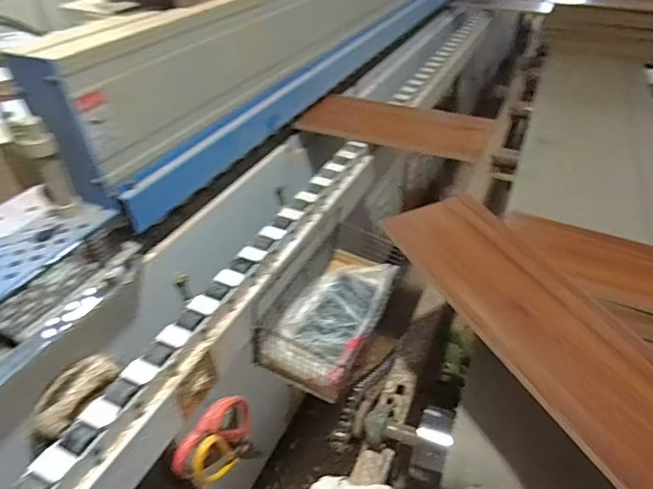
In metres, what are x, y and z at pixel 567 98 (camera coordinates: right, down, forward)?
(0.890, -0.538, 1.626)

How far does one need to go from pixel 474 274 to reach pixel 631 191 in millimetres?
801

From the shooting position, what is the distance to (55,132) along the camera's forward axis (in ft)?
1.689

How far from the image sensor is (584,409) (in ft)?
1.444

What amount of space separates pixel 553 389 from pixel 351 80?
34.02 inches

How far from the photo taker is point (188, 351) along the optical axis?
0.505 meters

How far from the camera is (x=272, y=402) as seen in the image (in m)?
1.135

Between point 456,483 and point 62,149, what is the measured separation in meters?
0.635

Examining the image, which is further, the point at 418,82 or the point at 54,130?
the point at 418,82

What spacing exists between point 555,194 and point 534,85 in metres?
0.878

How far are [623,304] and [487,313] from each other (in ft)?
1.027

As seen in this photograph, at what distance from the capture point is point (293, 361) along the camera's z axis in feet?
2.024

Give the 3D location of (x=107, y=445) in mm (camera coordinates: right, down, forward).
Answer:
(-197, 184, 429)

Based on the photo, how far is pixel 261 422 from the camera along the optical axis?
1120 mm

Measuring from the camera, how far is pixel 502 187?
132.6 centimetres

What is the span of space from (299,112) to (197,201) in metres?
0.310

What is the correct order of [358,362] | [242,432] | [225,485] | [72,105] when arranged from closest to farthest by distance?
1. [72,105]
2. [242,432]
3. [225,485]
4. [358,362]

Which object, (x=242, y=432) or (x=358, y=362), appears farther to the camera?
(x=358, y=362)

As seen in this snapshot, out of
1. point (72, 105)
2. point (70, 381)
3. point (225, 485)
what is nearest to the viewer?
point (72, 105)

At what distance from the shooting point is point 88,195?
565 millimetres

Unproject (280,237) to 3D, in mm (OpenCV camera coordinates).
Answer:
(-61, -9, 639)

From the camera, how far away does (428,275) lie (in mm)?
570

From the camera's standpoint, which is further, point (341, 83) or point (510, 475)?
point (341, 83)
